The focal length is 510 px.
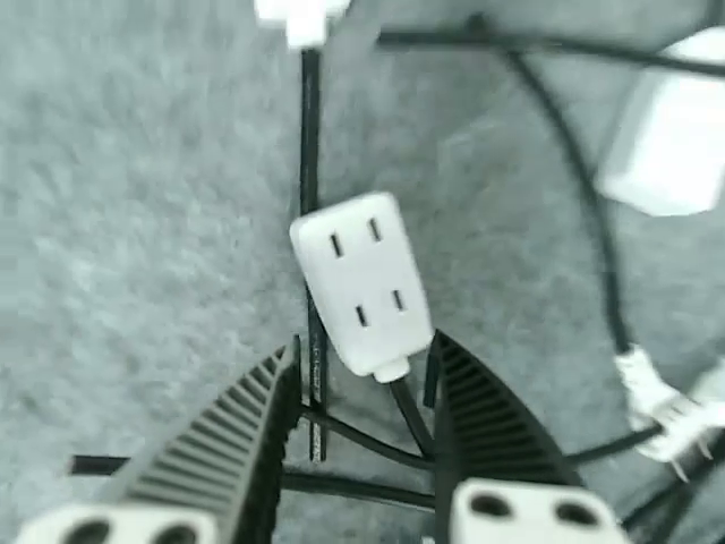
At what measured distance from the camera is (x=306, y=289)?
6.13 inches

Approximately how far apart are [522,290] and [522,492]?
0.096 meters

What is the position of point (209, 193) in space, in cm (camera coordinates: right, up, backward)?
(-4.1, 2.2, -14.8)

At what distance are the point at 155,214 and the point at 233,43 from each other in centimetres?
5.2

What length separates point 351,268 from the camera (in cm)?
13.9

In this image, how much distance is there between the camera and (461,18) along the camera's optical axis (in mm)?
148

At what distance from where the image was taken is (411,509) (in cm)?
16.8

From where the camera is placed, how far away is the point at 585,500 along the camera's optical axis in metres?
0.076

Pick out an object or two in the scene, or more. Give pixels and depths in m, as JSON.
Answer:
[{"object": "white outlet socket", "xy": [359, 281], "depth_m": 0.140}]

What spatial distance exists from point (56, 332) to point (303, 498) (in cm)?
9.1

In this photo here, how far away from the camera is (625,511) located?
175 mm

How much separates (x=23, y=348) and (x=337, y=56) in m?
0.125

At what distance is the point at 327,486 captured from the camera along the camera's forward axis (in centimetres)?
16.5

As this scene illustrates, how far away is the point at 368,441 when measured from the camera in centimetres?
16.2

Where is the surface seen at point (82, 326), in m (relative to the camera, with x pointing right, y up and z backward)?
(-0.080, -0.017, -0.152)
